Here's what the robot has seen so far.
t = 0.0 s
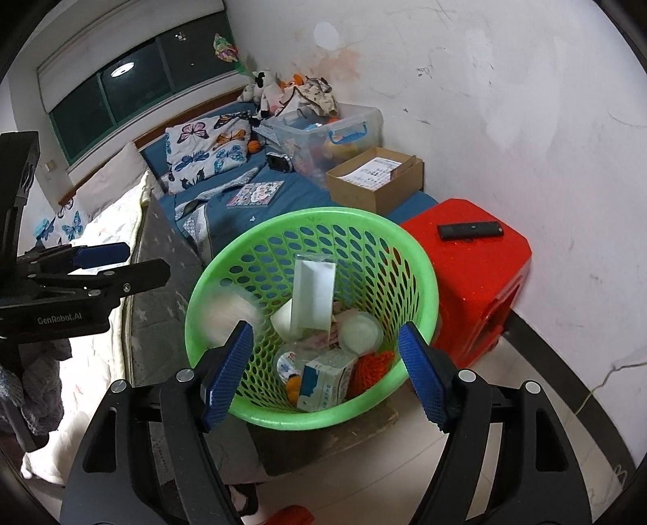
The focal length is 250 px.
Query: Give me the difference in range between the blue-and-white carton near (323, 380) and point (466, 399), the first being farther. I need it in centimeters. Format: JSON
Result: {"result_cm": 20.3}
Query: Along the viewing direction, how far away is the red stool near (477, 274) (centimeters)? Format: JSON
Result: {"result_cm": 41.5}
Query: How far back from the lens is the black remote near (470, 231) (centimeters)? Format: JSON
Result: {"result_cm": 47.4}
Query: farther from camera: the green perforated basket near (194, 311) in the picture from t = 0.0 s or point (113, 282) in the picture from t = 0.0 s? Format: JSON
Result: {"result": "green perforated basket near (194, 311) in the picture from t = 0.0 s"}
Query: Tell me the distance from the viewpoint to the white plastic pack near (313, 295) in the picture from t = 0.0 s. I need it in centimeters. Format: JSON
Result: {"result_cm": 33.1}
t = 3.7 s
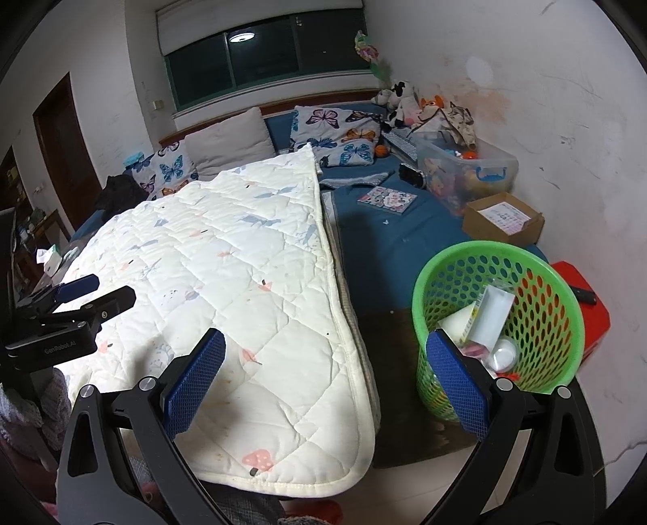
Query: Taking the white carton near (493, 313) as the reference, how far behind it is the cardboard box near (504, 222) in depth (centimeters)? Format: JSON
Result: {"result_cm": 38.2}
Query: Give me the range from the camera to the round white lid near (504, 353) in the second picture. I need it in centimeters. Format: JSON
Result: {"result_cm": 32.1}
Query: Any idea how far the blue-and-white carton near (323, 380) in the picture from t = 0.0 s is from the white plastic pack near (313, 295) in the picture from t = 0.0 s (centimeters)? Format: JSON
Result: {"result_cm": 11.4}
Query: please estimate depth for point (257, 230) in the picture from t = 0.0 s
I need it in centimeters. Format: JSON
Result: {"result_cm": 32.9}
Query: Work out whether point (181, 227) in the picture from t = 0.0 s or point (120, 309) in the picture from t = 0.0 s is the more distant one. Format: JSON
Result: {"result": "point (181, 227) in the picture from t = 0.0 s"}
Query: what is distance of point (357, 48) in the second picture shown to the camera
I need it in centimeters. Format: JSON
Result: {"result_cm": 131.7}
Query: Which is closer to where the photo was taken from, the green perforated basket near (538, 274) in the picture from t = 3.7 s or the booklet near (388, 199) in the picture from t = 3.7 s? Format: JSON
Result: {"result": "green perforated basket"}
